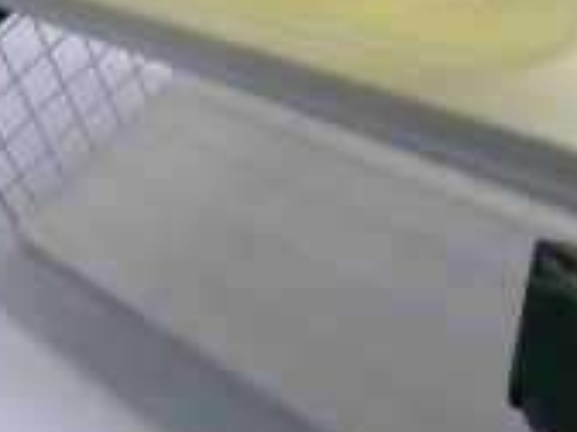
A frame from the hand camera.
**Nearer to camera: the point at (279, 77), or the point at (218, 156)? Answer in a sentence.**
In this photo, of the point at (279, 77) and the point at (218, 156), the one closer to the camera is the point at (279, 77).

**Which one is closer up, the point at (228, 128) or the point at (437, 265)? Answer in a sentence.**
For the point at (228, 128) versus the point at (437, 265), closer to the camera is the point at (437, 265).

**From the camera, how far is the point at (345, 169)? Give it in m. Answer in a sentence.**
The photo places the point at (345, 169) at a depth of 0.396 m.

